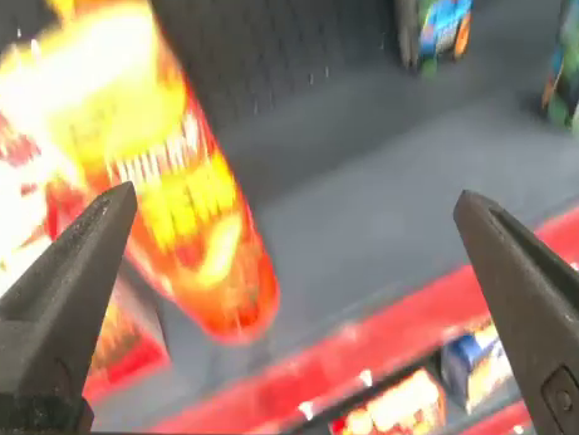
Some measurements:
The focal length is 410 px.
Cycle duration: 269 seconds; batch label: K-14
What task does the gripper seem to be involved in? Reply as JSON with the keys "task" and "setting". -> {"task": "handling packaged products", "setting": "store-style shelf"}
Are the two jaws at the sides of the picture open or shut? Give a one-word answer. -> Open
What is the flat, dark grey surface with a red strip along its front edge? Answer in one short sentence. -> It is a shelf for displaying products.
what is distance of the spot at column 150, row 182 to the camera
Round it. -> 21 cm
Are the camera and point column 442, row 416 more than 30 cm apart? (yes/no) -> yes
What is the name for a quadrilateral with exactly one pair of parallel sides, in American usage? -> A trapezoid
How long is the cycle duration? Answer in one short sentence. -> The cycle duration is 269 seconds.
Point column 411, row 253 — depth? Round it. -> 31 cm
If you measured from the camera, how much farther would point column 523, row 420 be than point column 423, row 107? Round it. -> 17 cm
